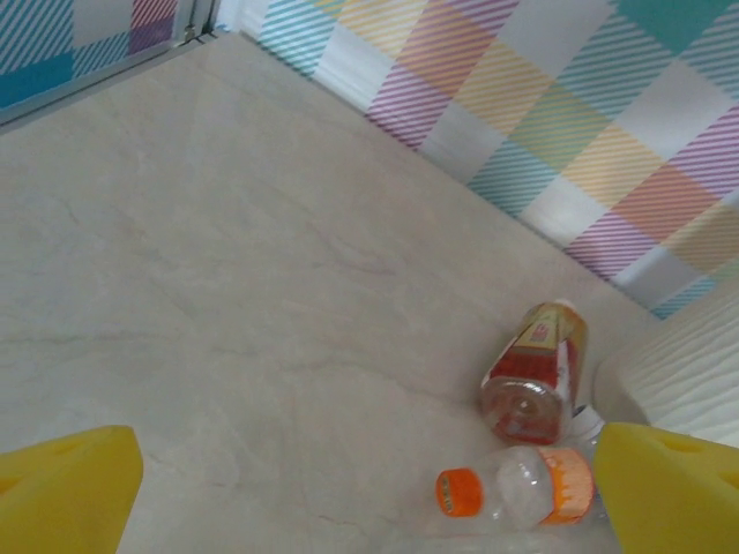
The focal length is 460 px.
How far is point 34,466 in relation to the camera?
0.235 ft

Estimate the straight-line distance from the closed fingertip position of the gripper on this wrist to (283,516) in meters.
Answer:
0.219

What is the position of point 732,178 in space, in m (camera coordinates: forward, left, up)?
(0.545, -0.449, 0.122)

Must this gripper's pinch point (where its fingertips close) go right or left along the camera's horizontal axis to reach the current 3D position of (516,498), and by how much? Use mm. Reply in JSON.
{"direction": "right", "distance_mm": 106}

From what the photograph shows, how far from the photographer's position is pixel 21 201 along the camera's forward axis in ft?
1.037

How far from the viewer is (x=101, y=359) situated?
0.919 ft

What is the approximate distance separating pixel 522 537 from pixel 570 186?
44.6 cm

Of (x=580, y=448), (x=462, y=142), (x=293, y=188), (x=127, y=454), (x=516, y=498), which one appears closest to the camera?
(x=127, y=454)

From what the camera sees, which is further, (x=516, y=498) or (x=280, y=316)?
(x=280, y=316)

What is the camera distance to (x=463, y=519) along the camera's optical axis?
0.328 metres

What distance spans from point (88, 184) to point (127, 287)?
100 mm

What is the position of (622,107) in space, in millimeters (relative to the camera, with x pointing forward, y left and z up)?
(531, -308, 202)

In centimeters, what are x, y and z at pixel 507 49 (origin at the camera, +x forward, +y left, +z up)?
(52.8, -17.0, 26.9)

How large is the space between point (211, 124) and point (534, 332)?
374 millimetres

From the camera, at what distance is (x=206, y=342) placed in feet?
1.047

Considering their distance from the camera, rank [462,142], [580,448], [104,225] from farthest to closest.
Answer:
[462,142] → [580,448] → [104,225]

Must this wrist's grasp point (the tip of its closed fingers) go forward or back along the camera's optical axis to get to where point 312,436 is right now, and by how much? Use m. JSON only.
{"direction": "forward", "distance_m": 0.222}

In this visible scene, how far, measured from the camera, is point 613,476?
0.087 m

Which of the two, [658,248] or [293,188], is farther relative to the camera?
[658,248]

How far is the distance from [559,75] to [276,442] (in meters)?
0.507

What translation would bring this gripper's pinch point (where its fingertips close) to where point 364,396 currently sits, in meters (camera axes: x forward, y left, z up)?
(0.261, 0.000, -0.057)

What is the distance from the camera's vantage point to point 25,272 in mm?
290

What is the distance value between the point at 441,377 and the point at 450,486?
0.112 m

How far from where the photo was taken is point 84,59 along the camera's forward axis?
0.469 m

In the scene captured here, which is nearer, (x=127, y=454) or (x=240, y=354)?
(x=127, y=454)

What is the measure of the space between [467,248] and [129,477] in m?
0.485

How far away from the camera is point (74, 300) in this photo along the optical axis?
294mm
